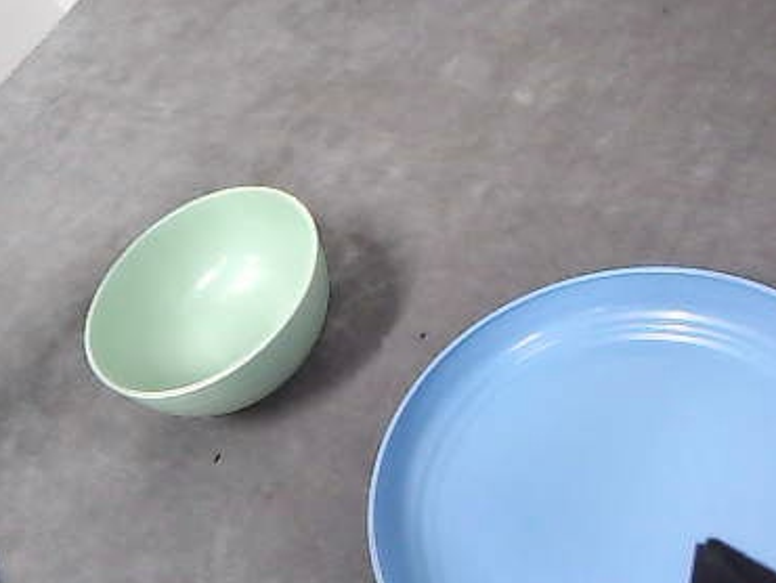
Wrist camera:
Question: Depth estimate for the bowl at pixel (x=208, y=311), please.
A: 31.5cm
B: 93.3cm
C: 18.3cm
D: 54.2cm
Answer: D

Question: In three-dimensional space, how far apart are the plate at pixel (x=628, y=416) and the bowl at pixel (x=208, y=311)?
A: 25.1cm
B: 16.5cm
C: 10.9cm
Answer: A

Question: Checking: how far is the plate at pixel (x=628, y=416) from my camera right now?
A: 9.1cm
B: 24.2cm
C: 14.8cm
D: 39.3cm
Answer: D

